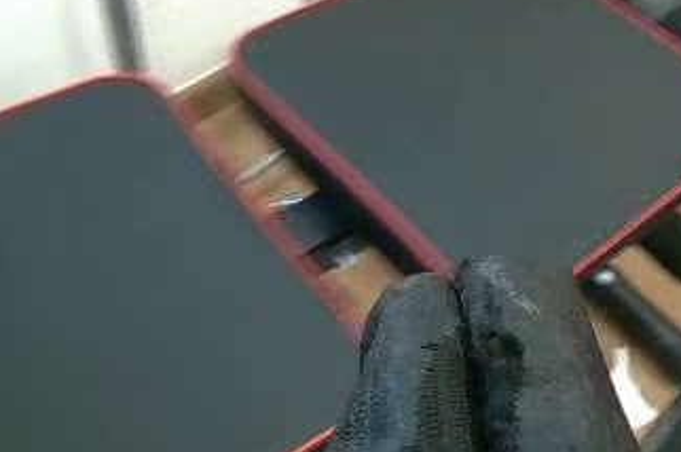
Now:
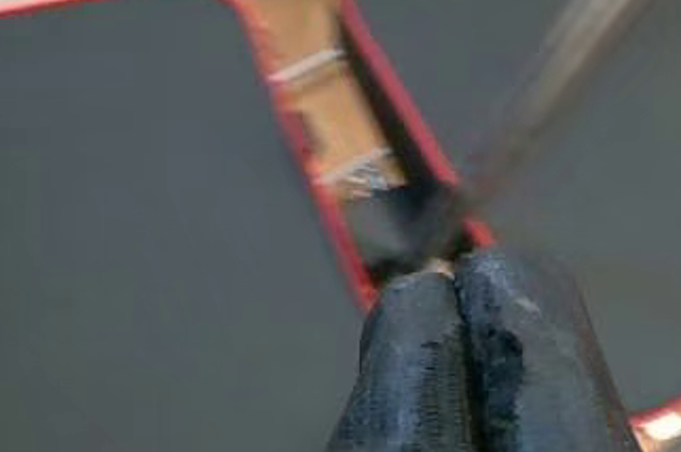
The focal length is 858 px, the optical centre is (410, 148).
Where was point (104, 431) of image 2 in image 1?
[100, 369]
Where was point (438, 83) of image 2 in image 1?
[314, 101]
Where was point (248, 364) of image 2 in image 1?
[202, 305]
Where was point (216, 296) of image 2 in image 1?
[169, 266]
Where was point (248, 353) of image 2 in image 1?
[200, 298]
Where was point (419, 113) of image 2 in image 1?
[303, 123]
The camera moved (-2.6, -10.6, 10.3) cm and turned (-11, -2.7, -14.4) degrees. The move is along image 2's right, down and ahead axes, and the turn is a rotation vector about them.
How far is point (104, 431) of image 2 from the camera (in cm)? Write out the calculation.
In image 1: (100, 369)
Lens distortion: small
Without the rotation = (100, 369) rotated by (11, 2.7, 14.4) degrees = (128, 124)
Disparity in y = 124 - 431 = -307 px
Pixels from centre = 124 - 148 = -24 px
Depth = (focal length * move down - pixels from centre * move ahead) / disparity = (858 * (-10.6) - (-24) * 10.3) / (-307) = (-9094.8 - (-247.2)) / (-307) = -8847.6 / (-307) = 28.8 cm
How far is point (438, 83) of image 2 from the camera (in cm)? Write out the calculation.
In image 1: (314, 101)
Lens distortion: small
Without the rotation = (314, 101) rotated by (11, 2.7, 14.4) degrees = (388, -84)
Disparity in y = -84 - 83 = -167 px
Pixels from centre = -84 - 148 = -232 px
Depth = (focal length * move down - pixels from centre * move ahead) / disparity = (858 * (-10.6) - (-232) * 10.3) / (-167) = (-9094.8 - (-2389.6)) / (-167) = -6705.2 / (-167) = 40.2 cm
